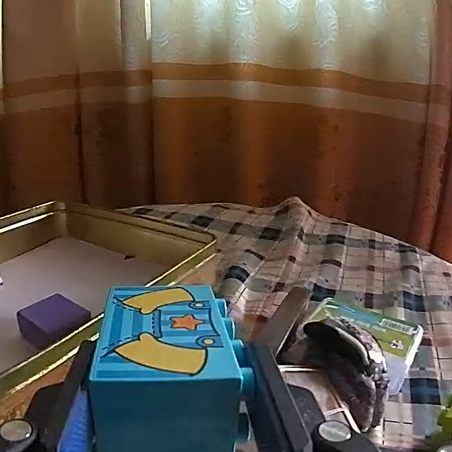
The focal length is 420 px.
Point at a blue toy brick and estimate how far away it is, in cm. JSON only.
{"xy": [164, 375], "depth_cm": 9.9}
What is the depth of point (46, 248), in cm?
41.0
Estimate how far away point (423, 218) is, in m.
0.60
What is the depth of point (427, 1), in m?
0.48
